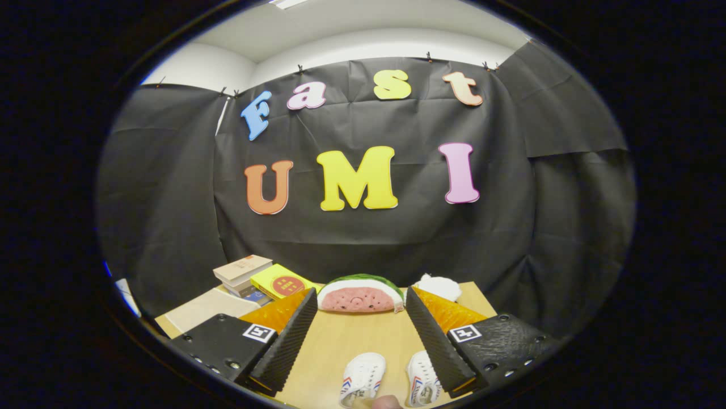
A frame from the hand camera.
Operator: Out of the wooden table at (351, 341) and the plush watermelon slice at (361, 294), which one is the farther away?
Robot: the plush watermelon slice
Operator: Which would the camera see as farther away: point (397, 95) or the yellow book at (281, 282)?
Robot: point (397, 95)
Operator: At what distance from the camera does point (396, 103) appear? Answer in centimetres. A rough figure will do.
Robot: approx. 75 cm
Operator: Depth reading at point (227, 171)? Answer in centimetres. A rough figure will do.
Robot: approx. 89 cm
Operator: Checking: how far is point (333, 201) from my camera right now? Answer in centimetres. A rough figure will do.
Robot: approx. 83 cm
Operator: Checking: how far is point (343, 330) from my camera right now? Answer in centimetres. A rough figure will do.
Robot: approx. 42 cm
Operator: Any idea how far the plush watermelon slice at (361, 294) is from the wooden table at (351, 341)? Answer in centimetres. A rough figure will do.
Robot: approx. 18 cm
